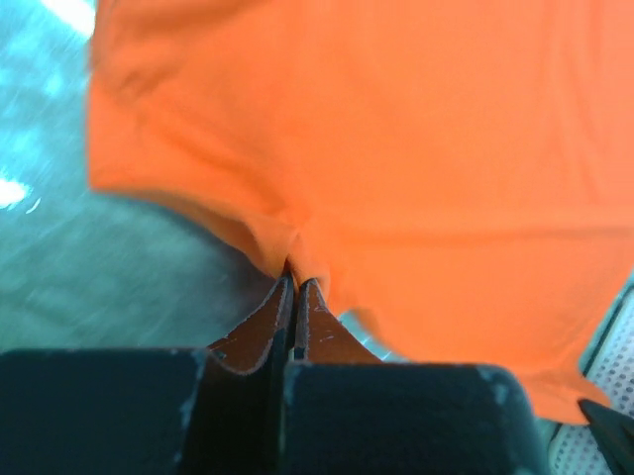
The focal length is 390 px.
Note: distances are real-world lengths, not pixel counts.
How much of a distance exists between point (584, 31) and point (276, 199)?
32.4 cm

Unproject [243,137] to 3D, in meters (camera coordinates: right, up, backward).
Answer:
(-0.039, 0.056, -0.211)

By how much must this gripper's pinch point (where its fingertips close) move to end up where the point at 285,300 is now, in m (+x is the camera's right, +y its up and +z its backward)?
(-0.003, 0.000, 0.034)

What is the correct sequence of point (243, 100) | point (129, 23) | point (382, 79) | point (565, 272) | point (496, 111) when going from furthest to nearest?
1. point (565, 272)
2. point (496, 111)
3. point (382, 79)
4. point (243, 100)
5. point (129, 23)

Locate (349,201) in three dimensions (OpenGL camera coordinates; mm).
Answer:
(22, 26, -259)

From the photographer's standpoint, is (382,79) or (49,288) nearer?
(49,288)

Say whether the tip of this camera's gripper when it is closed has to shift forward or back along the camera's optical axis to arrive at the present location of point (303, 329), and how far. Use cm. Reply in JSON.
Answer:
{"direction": "back", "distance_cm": 5.6}

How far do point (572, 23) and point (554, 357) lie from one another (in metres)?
0.353

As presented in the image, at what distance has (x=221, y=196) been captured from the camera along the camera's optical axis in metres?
0.209

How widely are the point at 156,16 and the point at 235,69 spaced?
0.043 meters

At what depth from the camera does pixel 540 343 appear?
1.417ft

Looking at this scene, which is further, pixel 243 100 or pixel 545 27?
pixel 545 27

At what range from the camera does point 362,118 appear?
24.7 centimetres

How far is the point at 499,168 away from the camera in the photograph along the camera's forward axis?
0.324m

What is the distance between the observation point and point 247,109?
209mm

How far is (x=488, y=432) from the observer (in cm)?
2.9

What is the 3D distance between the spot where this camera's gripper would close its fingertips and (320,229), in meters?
0.105

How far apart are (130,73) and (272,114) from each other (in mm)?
74

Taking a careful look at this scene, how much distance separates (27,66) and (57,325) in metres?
0.118

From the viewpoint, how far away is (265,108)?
21.5 centimetres

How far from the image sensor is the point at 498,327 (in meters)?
0.382

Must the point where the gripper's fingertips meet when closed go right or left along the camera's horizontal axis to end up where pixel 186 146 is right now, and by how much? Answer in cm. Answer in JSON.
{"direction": "left", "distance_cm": 6.0}

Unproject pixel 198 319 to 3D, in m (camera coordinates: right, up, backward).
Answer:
(-0.068, -0.046, -0.225)

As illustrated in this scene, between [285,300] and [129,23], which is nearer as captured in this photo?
[285,300]

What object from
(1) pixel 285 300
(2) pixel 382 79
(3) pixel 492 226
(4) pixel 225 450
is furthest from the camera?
(3) pixel 492 226

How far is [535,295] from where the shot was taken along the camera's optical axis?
0.402m

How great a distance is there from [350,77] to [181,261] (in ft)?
0.484
